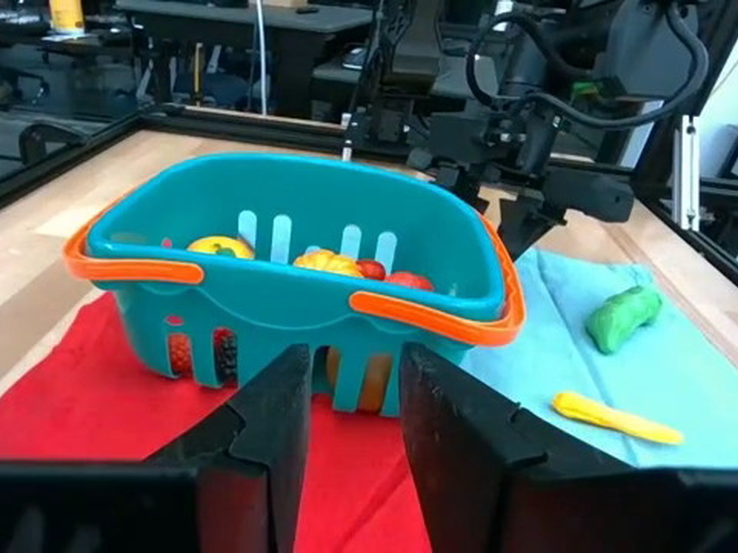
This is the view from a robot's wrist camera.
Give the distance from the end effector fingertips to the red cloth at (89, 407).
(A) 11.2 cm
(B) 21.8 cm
B
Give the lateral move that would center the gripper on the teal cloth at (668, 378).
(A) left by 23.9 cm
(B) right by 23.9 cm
B
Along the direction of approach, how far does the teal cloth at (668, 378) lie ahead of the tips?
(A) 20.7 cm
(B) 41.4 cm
A
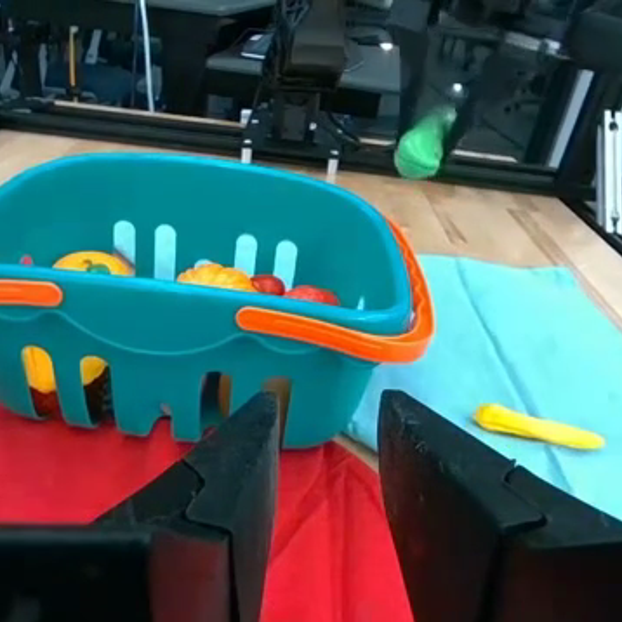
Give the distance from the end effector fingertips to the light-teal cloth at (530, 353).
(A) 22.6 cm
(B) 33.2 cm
B
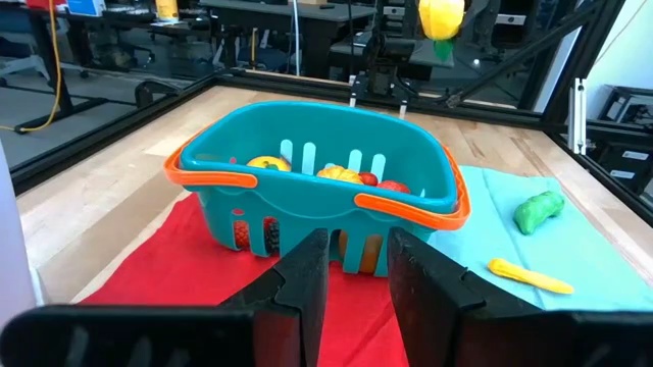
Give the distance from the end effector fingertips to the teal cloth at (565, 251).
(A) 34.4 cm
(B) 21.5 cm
A
